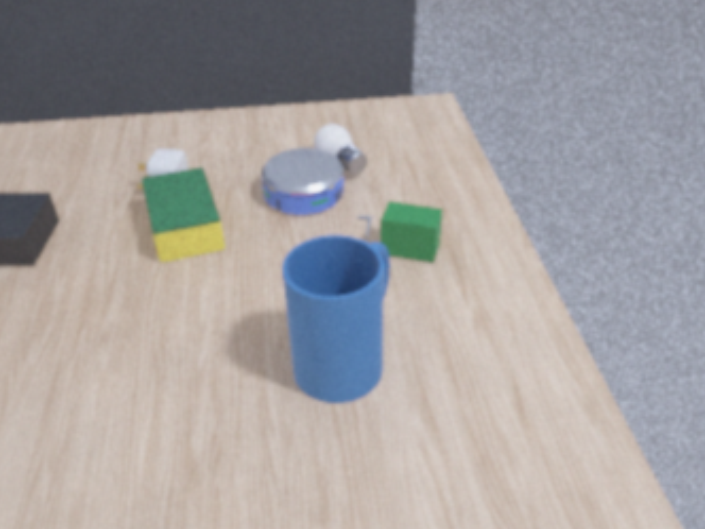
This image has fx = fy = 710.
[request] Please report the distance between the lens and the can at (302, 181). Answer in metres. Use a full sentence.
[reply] From the viewpoint of this photo, the can at (302, 181) is 0.724 m away.
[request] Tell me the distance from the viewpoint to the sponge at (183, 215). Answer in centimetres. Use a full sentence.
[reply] The sponge at (183, 215) appears at a camera distance of 67.3 cm.
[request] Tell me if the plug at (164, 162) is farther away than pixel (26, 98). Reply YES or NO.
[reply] NO.
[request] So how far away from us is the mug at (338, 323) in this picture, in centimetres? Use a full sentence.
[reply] Seen from the camera, the mug at (338, 323) lies at a depth of 49.1 cm.
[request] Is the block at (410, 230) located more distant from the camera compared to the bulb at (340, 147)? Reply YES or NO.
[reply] NO.
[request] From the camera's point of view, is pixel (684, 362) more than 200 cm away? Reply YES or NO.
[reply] NO.
